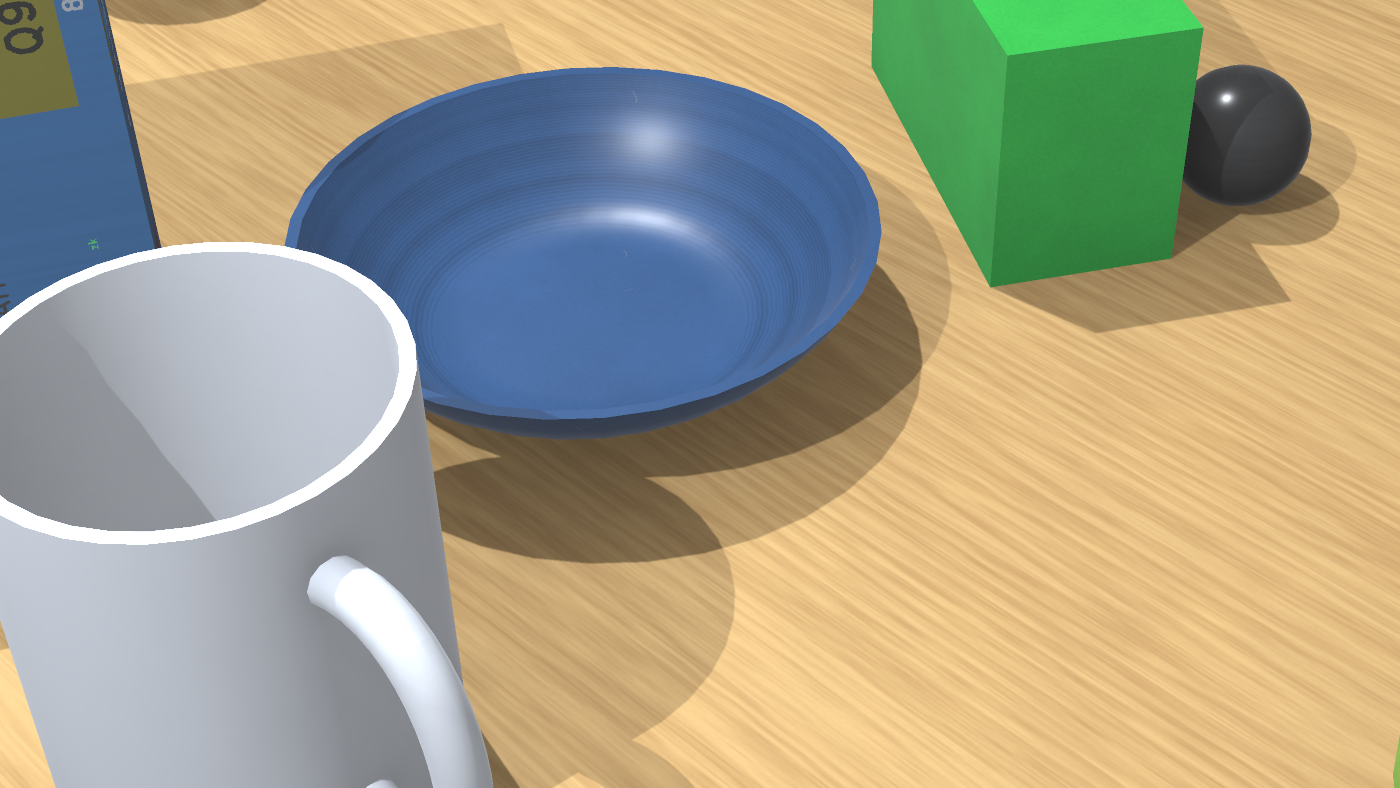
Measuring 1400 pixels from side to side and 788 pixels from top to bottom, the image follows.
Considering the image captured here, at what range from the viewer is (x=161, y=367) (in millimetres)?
422

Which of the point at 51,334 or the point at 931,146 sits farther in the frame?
the point at 931,146

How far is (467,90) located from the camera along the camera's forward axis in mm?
578

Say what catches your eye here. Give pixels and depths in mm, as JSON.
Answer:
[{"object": "ball", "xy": [1245, 136], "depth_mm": 559}, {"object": "block", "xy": [1047, 123], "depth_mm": 532}]

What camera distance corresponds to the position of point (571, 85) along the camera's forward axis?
1.915 ft

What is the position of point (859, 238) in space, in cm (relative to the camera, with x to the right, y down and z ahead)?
(3.9, -3.8, 52.9)

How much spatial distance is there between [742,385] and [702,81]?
12.5 centimetres

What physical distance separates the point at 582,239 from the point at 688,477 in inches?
3.68

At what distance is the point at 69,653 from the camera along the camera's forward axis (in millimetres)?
370

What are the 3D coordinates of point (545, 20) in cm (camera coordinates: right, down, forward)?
(-4.7, -11.4, 66.9)

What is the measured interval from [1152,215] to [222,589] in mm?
289

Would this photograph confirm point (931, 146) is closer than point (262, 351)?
No

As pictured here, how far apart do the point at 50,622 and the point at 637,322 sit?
0.691 ft

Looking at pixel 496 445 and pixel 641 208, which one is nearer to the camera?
pixel 496 445

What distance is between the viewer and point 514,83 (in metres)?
0.581

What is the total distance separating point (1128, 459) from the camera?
50.9cm

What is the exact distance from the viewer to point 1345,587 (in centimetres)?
47.6

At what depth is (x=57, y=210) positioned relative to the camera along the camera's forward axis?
0.487 metres
